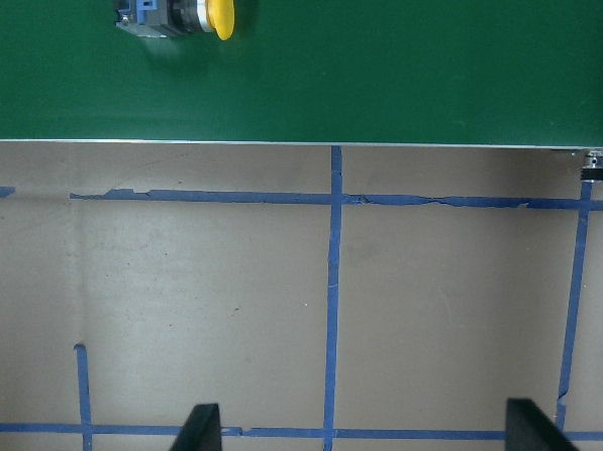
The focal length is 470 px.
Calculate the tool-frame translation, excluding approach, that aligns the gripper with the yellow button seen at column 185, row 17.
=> 11.0 centimeters to the left, 19.5 centimeters up
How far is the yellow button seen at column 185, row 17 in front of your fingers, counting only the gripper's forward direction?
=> 19.0 centimeters
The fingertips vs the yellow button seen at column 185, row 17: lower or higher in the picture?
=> lower
